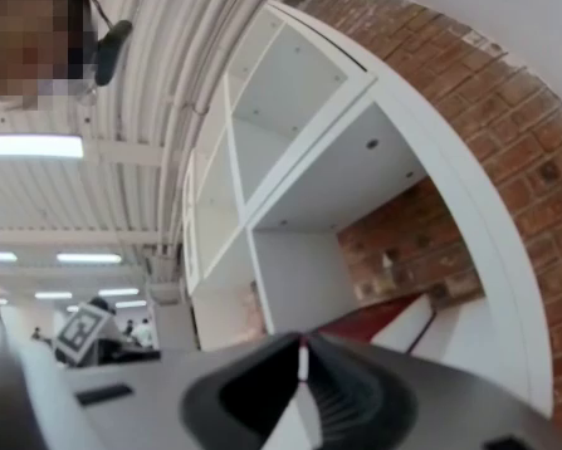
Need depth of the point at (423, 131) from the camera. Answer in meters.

0.102

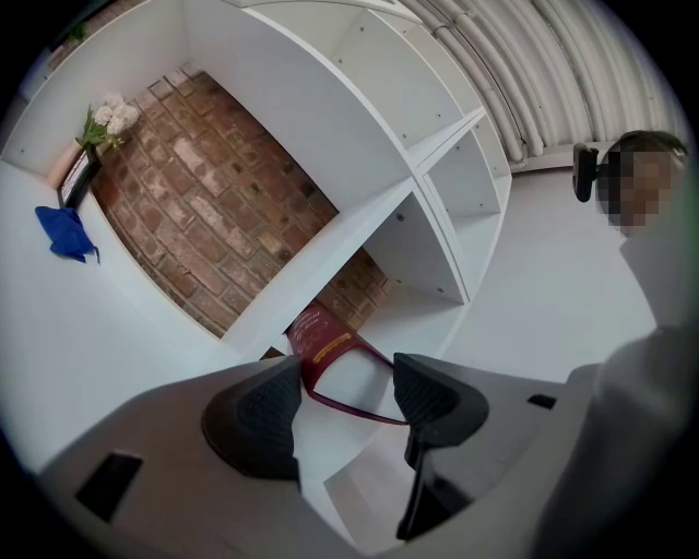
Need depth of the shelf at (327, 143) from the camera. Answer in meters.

0.226

